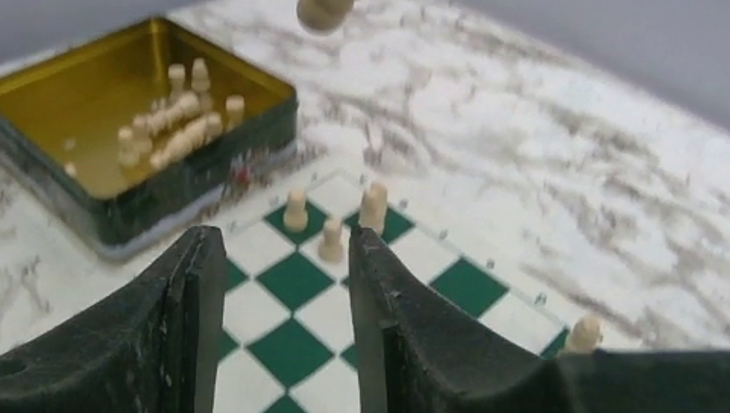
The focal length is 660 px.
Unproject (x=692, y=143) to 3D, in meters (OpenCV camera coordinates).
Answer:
(0.261, -0.051, 0.547)

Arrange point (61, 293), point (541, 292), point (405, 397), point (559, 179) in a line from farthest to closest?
point (559, 179) → point (541, 292) → point (61, 293) → point (405, 397)

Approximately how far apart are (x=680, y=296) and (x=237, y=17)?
0.47 m

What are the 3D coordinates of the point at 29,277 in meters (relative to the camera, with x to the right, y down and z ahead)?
(-0.205, 0.043, 0.389)

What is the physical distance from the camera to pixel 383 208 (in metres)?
0.43

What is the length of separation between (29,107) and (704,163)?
20.49 inches

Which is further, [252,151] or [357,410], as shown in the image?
[252,151]

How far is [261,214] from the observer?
1.457ft

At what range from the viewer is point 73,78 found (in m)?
0.50

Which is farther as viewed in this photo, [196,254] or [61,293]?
[61,293]

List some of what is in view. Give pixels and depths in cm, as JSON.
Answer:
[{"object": "dark green wall", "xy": [55, 100], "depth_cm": 49.4}]

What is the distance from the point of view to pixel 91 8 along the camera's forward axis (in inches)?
25.32

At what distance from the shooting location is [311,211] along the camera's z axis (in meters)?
0.45

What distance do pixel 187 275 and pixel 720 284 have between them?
412 mm

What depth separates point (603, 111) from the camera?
1.872 feet

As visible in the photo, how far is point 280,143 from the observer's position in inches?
18.59

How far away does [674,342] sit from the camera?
0.40 meters
